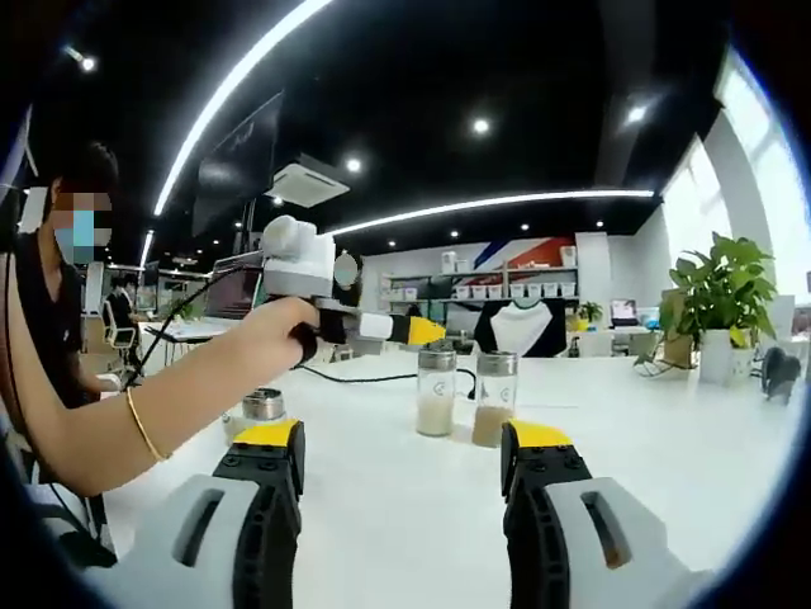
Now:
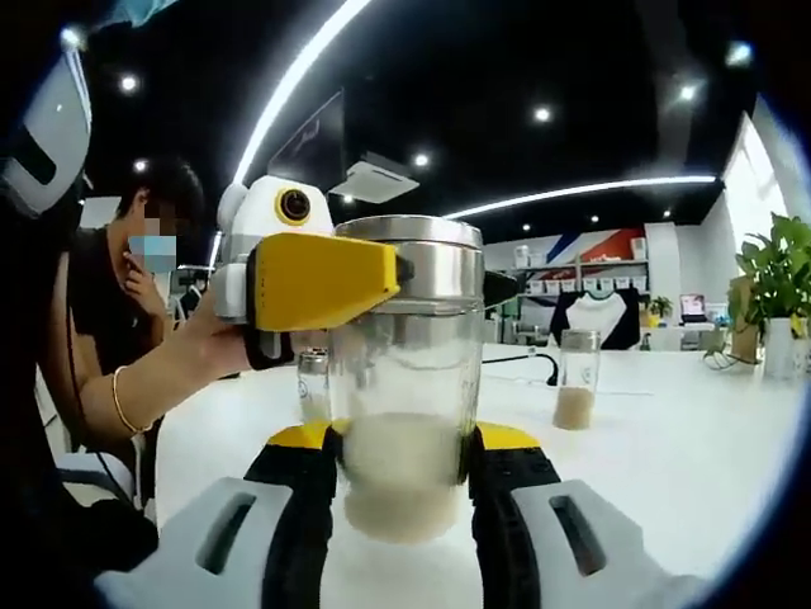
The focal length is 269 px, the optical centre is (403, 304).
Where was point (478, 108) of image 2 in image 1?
[418, 116]
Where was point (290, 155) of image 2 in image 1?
[225, 155]
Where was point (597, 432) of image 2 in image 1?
hidden
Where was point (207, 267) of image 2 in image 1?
[138, 267]
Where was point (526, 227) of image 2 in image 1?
[454, 234]
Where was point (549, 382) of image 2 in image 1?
[470, 396]
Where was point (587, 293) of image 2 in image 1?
[512, 302]
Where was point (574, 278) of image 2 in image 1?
[501, 284]
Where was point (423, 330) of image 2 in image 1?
moved
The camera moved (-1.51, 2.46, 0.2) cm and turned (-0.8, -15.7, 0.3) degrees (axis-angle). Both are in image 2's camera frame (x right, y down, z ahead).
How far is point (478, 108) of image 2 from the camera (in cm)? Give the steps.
Match in image 1: (418, 116)
Lens distortion: too large to triangulate
Estimated depth ≈ 213.2 cm
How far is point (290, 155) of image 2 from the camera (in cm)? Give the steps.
Match in image 1: (225, 155)
Lens distortion: too large to triangulate
Estimated depth ≈ 85.1 cm
